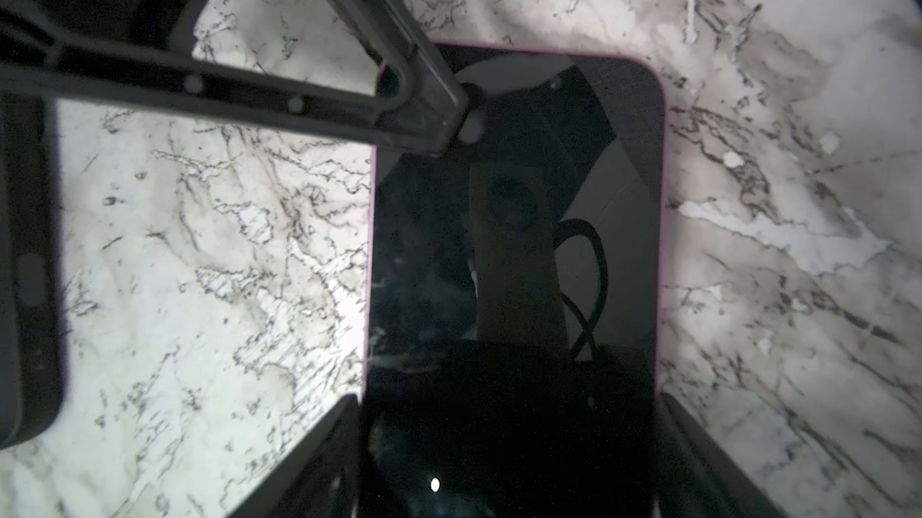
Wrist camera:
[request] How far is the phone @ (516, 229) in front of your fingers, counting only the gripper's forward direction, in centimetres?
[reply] Approx. 2.5 centimetres.
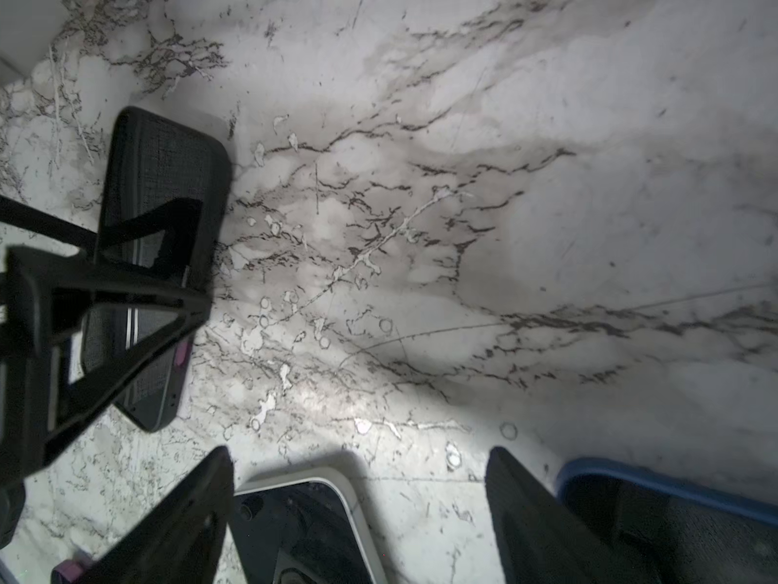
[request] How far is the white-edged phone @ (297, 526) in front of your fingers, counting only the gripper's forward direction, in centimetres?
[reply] Approx. 1.6 centimetres.
